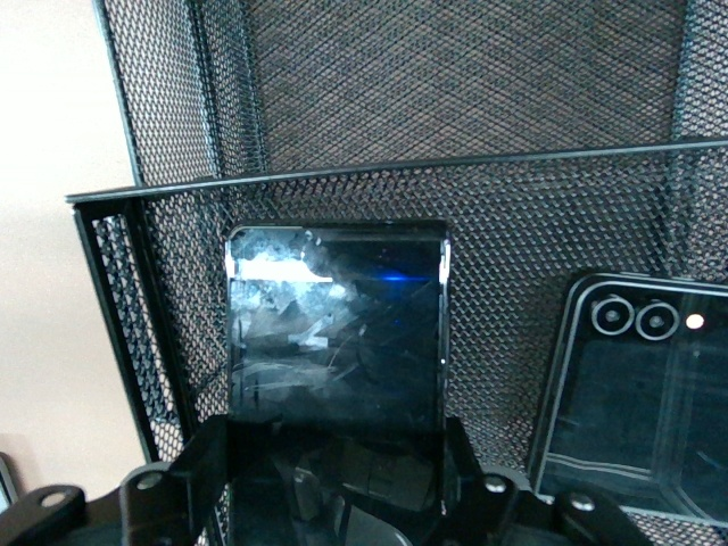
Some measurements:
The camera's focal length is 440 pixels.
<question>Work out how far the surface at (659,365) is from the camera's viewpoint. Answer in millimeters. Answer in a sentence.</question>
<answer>Looking through the camera, the surface at (659,365) is about 136mm away.</answer>
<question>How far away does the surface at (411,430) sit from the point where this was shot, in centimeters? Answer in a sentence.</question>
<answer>The camera is separated from the surface at (411,430) by 13.1cm.</answer>
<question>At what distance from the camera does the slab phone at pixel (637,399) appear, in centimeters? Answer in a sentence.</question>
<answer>The slab phone at pixel (637,399) appears at a camera distance of 14.0cm.</answer>
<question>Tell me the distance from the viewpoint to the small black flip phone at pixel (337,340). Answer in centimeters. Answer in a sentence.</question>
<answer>The depth of the small black flip phone at pixel (337,340) is 13.1cm.</answer>
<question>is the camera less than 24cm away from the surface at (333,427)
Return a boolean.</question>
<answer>true</answer>
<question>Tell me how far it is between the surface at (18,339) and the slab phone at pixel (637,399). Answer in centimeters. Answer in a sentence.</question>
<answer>The direct distance between the surface at (18,339) and the slab phone at pixel (637,399) works out to 39.4cm.</answer>
